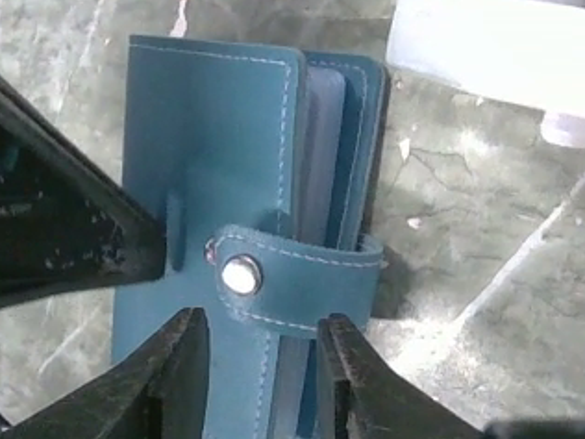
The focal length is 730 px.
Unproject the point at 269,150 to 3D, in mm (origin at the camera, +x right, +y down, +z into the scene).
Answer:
(-5, -15, 165)

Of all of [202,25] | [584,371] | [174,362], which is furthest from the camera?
[202,25]

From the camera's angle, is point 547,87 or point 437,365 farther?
point 437,365

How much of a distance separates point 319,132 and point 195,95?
1.38 inches

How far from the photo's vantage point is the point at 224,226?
16.6cm

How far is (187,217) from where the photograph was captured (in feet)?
0.623

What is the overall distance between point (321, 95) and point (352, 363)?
0.248ft

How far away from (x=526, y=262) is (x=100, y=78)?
15.2cm

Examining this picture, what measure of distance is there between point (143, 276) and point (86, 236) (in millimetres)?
20

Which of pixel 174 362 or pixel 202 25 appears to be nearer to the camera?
pixel 174 362

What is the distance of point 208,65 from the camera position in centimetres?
17.6

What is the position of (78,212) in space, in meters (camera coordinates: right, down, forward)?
(-0.052, -0.002, 0.177)

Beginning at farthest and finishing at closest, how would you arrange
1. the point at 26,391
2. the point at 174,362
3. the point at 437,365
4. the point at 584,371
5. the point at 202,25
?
the point at 26,391 > the point at 202,25 > the point at 437,365 > the point at 584,371 > the point at 174,362

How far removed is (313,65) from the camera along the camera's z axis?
0.600 ft

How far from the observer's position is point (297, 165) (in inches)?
6.41

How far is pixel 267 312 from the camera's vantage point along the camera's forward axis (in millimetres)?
163

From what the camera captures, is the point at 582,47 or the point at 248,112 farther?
the point at 248,112

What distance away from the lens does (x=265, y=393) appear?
17.4cm

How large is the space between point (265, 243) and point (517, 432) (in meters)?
0.127

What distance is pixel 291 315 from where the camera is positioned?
0.163m

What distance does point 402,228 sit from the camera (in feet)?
0.573

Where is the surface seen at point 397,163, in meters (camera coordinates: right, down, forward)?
(0.025, -0.013, 0.174)
